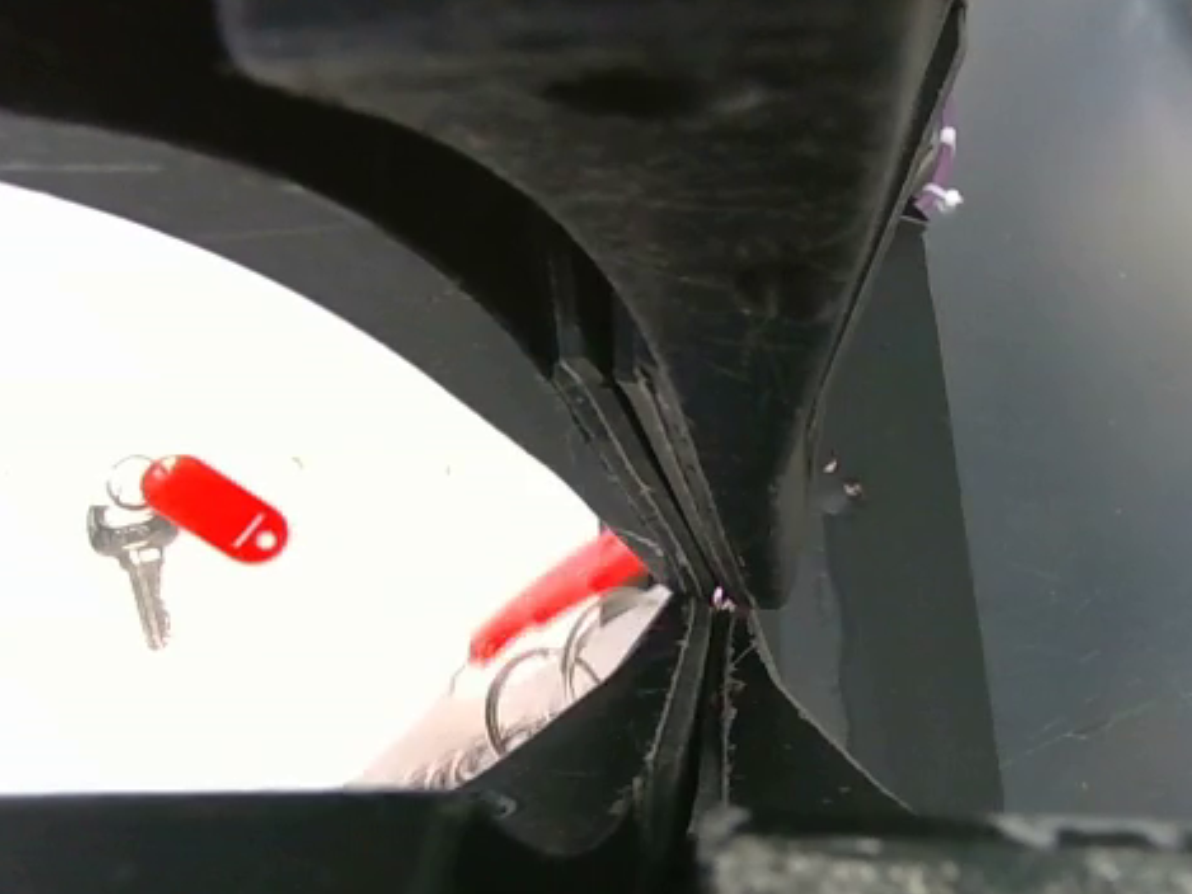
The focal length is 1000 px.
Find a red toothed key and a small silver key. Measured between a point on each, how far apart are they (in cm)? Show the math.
Red toothed key: pixel (209, 506), depth ≈ 33.0 cm
Small silver key: pixel (125, 534), depth ≈ 31.9 cm
Difference across the image ≈ 2.4 cm
Depth difference = 33.0 - 31.9 = 1.1 cm
Straight-line distance = √(difference across the image² + depth difference²) = √(2.4² + 1.1²) = 2.6 cm
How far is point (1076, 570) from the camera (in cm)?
46.1
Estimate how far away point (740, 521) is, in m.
0.108
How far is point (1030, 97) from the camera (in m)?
0.550
